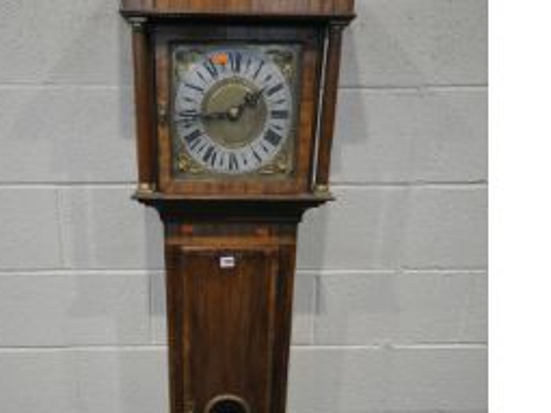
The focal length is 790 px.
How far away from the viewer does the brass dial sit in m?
1.84 m

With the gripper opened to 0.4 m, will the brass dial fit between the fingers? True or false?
True

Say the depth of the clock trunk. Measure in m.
2.06 m

